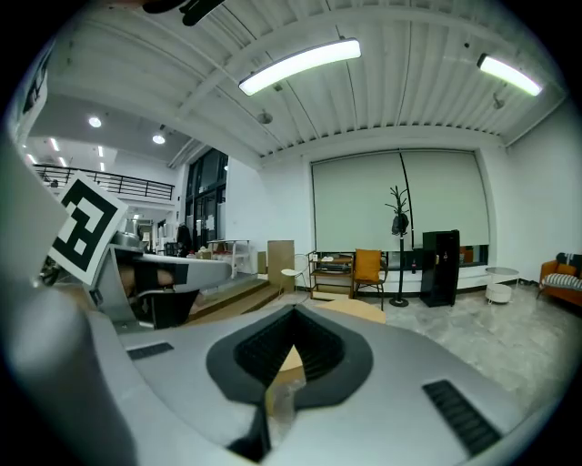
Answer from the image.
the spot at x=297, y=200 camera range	2.748 m.
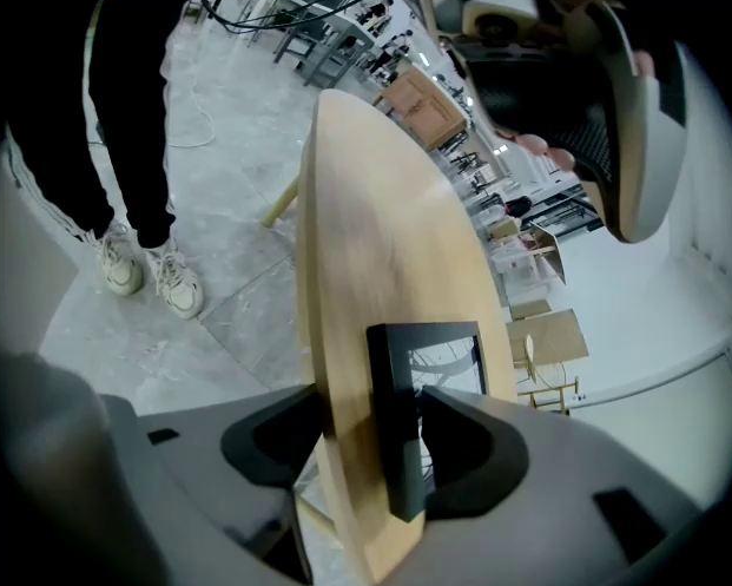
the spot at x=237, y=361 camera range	0.586 m.
